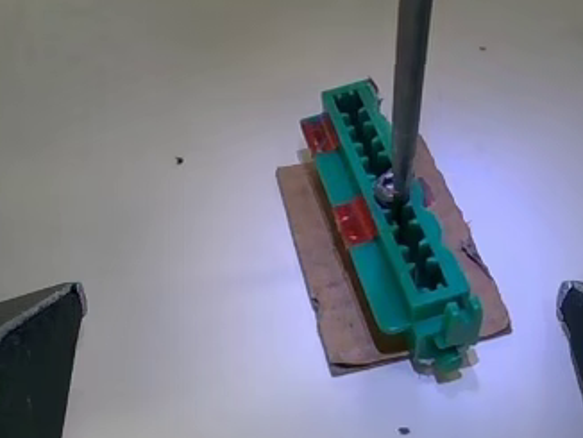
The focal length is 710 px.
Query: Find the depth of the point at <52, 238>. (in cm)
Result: 12.2cm
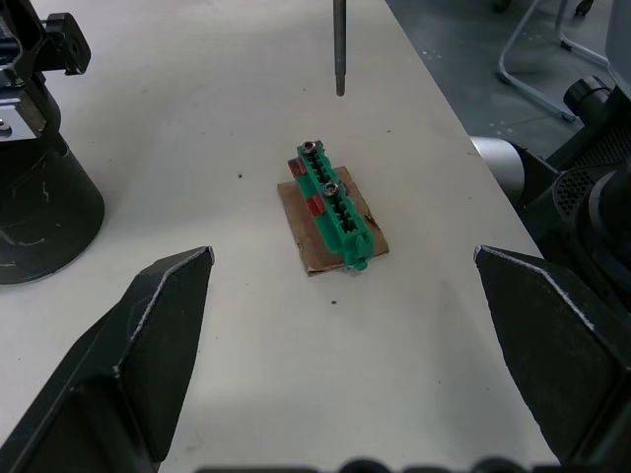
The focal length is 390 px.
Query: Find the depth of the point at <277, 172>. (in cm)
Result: 15.4cm
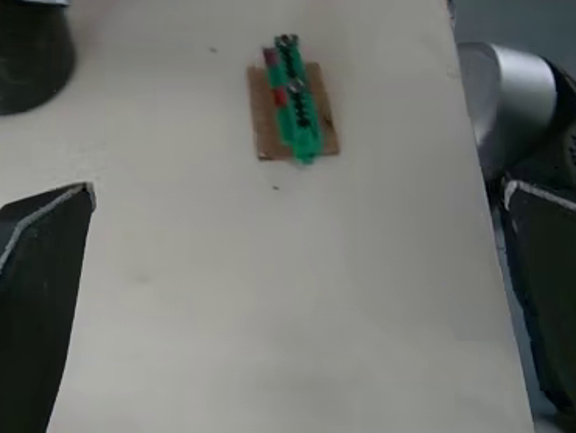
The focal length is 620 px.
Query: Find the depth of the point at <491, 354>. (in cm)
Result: 18.3cm
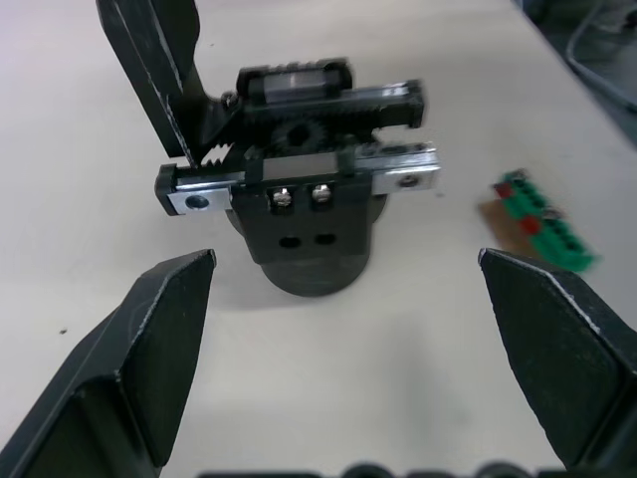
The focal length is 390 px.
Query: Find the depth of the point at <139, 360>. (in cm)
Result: 6.2cm
